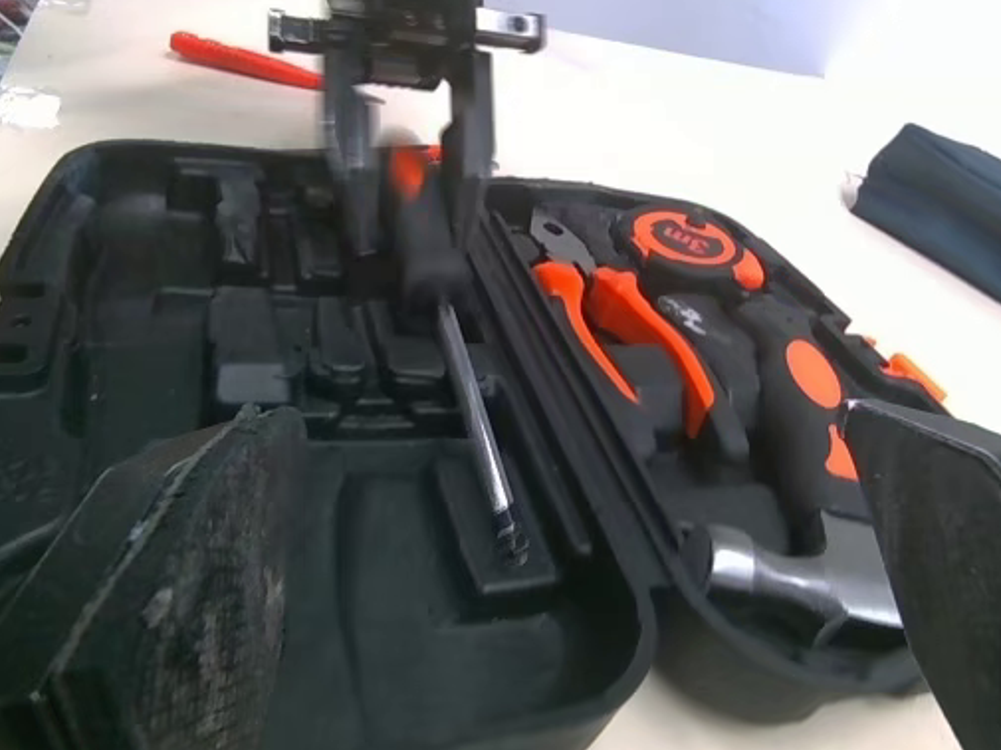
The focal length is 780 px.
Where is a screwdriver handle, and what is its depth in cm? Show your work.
Pixel: (803, 393)
Opposite edges: (759, 420), (840, 400)
Apparent size = √((840 − 759)² + (420 − 400)²) = 83 px
True size ≈ 2.8 cm
Distance from the camera = focal length × true size / apparent size = 780 × 2.8 / 83 = 26.3 cm
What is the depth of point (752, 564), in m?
0.194
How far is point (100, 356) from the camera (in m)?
0.218
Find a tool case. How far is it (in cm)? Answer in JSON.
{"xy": [177, 294], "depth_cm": 24.9}
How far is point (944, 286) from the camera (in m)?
0.471
